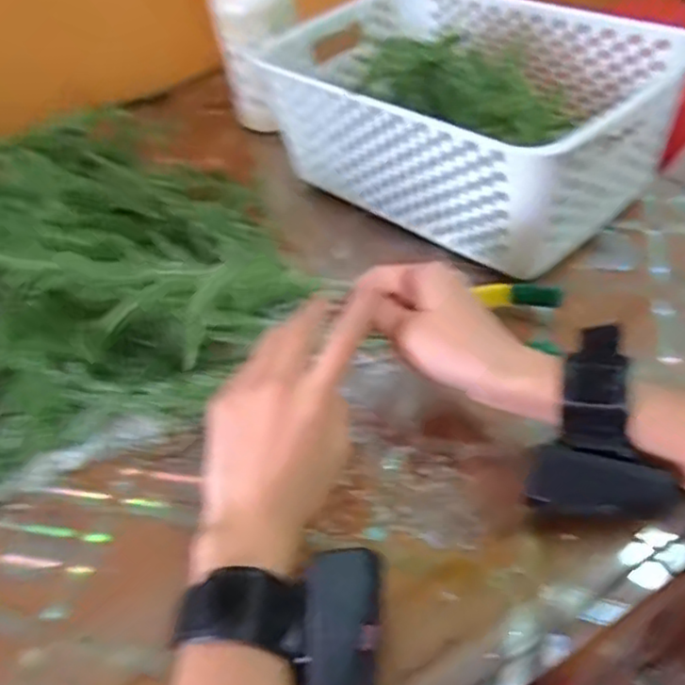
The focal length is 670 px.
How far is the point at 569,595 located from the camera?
0.33m

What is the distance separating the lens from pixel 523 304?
47.5cm

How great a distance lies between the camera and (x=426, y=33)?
0.66 m

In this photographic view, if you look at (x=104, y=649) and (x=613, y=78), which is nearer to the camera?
(x=104, y=649)

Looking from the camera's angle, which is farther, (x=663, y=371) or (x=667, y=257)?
(x=667, y=257)

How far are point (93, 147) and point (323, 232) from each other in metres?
0.28

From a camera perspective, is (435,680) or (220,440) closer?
(435,680)

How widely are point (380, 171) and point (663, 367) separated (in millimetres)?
262

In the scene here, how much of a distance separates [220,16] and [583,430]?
540 millimetres

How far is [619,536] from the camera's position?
0.34m

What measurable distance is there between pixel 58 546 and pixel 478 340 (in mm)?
267

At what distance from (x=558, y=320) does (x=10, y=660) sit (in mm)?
392

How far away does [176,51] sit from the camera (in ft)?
4.13

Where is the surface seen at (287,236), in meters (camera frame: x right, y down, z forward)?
(-0.046, -0.090, 0.594)

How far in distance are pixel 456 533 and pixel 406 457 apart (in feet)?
0.19

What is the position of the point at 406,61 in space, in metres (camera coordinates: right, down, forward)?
(0.049, -0.210, 0.527)

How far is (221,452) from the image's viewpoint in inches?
13.92

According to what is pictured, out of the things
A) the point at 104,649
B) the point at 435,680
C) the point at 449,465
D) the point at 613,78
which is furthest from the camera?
the point at 613,78

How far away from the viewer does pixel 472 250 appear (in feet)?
1.70

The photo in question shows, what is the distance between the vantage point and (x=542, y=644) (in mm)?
319

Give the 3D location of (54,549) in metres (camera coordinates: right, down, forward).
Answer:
(-0.166, 0.120, 0.386)

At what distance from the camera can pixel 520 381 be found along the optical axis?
35.2 cm

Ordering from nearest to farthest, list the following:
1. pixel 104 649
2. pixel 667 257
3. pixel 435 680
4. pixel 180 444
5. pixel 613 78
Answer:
pixel 435 680
pixel 104 649
pixel 180 444
pixel 667 257
pixel 613 78
